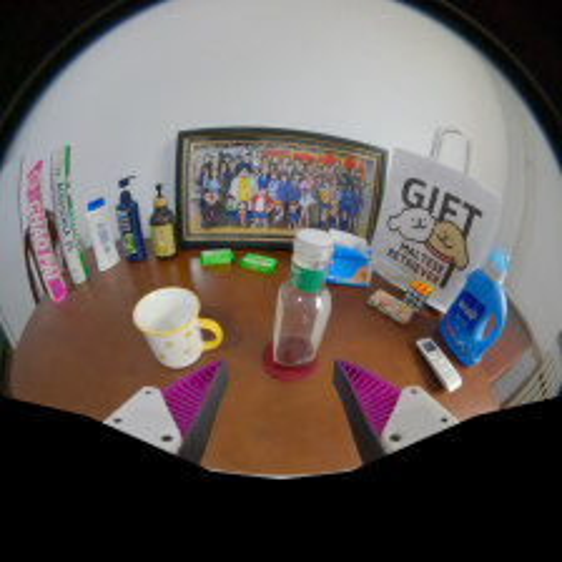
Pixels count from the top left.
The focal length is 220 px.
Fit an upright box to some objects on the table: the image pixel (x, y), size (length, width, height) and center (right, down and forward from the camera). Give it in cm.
white mug: [169, 319], [11.8, 9.5, 8.9], [-15.3, 7.8, 29.0] cm

